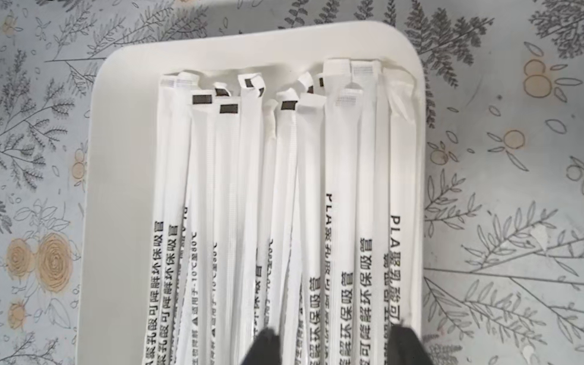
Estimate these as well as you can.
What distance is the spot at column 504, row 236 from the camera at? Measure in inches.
Depth: 6.8 in.
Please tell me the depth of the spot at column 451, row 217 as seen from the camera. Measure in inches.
Looks like 7.3 in.
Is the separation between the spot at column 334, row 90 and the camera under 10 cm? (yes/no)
No.
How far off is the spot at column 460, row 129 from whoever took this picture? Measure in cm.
That's 17.9 cm.
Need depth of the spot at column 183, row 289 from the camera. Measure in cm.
Approximately 24.9 cm.
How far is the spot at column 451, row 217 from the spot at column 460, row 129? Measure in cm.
I'd say 3.9 cm.
